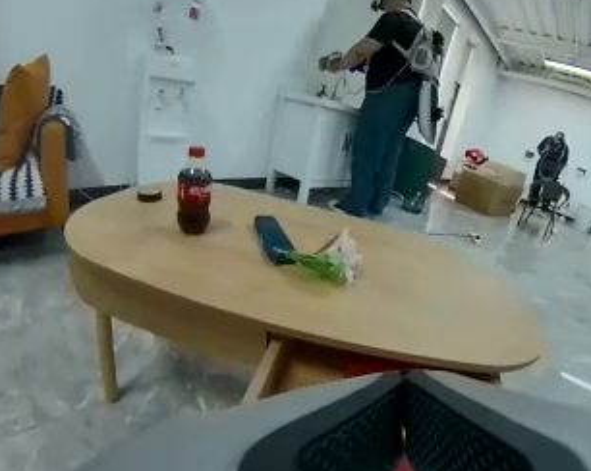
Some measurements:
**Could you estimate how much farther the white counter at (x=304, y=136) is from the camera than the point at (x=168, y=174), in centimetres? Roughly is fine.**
by 36 cm

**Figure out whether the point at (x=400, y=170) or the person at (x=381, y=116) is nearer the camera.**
The person at (x=381, y=116), by the look of it.

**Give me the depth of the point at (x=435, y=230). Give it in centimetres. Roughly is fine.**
Around 218 cm.

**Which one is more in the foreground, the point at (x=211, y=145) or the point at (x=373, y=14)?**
It looks like the point at (x=211, y=145) is nearer.

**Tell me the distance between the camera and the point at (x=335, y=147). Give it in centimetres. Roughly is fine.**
212 cm or so.

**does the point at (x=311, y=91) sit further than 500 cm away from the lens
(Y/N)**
N

